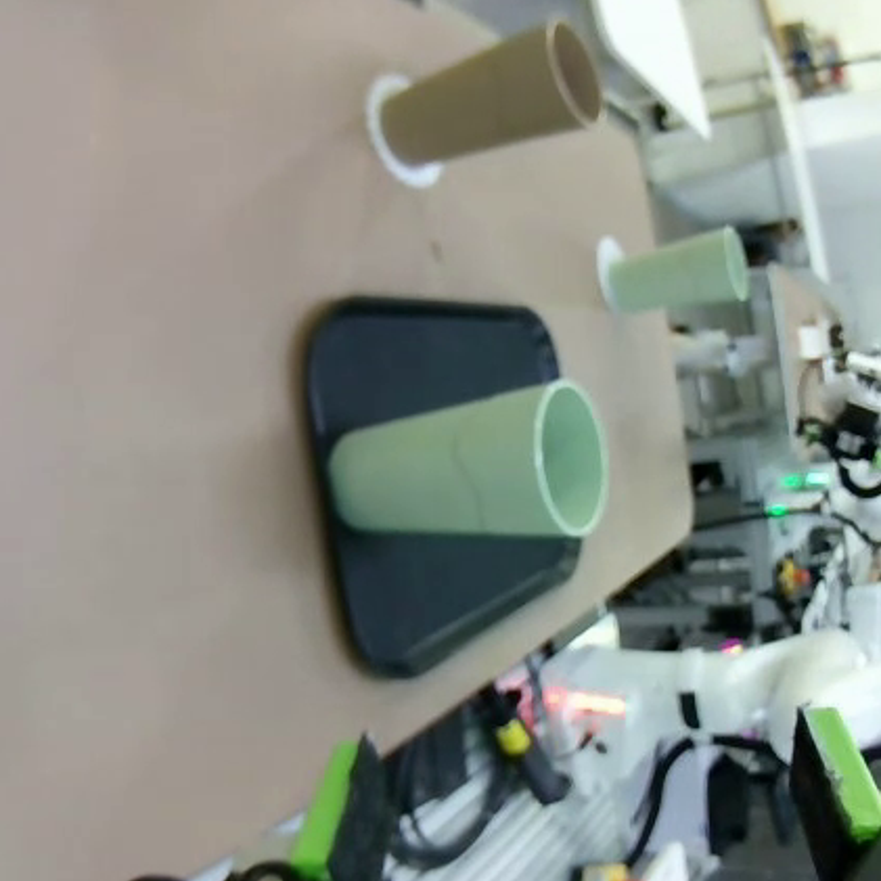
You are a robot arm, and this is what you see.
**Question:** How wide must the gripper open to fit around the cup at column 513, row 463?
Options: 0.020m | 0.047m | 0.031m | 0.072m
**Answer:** 0.072m

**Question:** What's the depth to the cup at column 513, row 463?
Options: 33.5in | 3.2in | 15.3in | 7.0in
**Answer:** 15.3in

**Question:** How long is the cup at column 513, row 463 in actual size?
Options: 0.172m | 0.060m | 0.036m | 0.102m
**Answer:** 0.172m

